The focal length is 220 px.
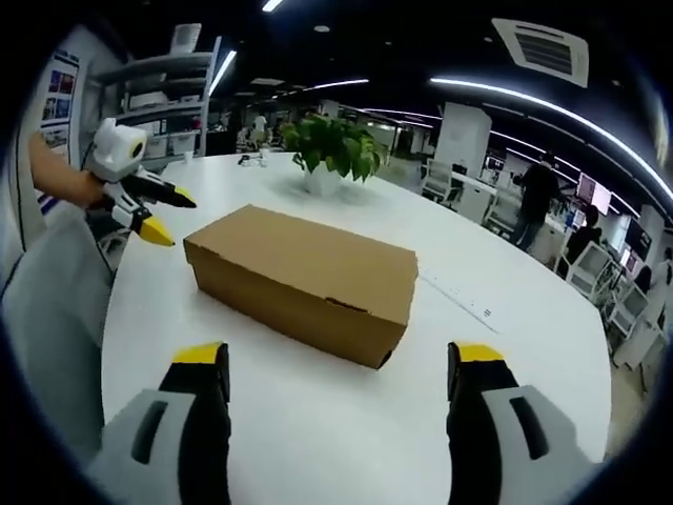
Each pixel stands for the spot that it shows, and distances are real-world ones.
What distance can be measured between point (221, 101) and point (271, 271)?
703.1 centimetres

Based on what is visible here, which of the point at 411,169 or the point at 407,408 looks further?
the point at 411,169

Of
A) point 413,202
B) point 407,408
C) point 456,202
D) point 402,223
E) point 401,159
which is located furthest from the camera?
point 401,159

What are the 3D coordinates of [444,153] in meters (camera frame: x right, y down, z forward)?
(2.672, -2.390, 4.713)

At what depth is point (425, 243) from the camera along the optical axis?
56.4 cm

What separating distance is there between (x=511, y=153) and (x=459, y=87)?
87.60 inches

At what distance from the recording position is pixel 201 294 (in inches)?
11.53

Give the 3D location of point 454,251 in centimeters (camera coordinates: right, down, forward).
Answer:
(32.4, 0.9, 55.2)

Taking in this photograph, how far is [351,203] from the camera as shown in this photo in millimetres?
754

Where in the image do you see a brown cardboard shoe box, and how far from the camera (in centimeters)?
(305, 279), 22.7 centimeters

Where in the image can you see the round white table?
[526,316]

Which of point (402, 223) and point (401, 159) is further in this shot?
point (401, 159)

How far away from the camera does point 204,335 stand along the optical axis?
23.3 cm

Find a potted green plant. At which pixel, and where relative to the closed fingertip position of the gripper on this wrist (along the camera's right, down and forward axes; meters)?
(334, 147), offset (-0.019, -0.380, 0.535)

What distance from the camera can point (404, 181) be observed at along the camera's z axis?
14.257ft

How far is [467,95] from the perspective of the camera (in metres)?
3.48

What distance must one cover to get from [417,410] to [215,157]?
1798 millimetres

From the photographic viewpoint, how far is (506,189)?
229.1 centimetres

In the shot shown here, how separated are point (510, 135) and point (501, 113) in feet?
2.58

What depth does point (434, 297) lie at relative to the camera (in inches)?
14.62
